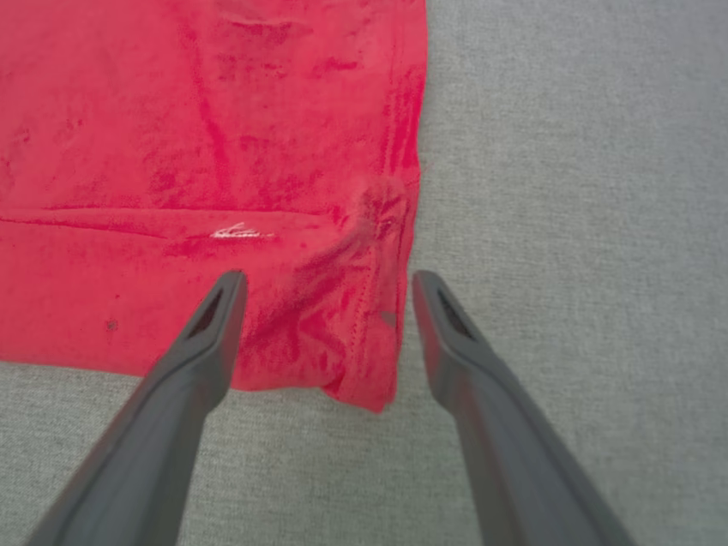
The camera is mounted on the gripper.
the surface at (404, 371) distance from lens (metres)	0.175
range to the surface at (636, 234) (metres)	0.204
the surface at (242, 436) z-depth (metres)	0.163
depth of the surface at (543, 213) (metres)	0.202
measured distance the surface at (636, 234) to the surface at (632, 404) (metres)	0.077
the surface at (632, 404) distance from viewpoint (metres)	0.181
